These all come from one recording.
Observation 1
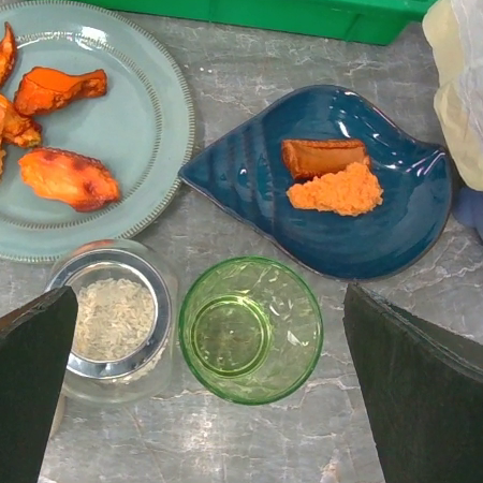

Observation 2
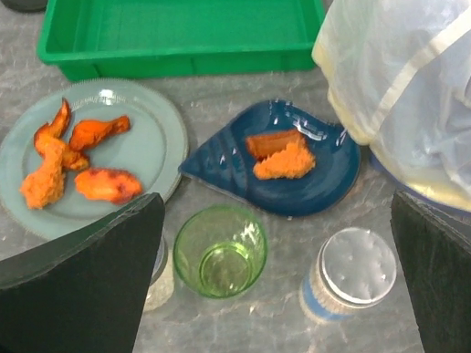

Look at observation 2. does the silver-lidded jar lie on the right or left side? right
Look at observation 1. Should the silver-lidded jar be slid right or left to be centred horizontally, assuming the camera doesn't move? right
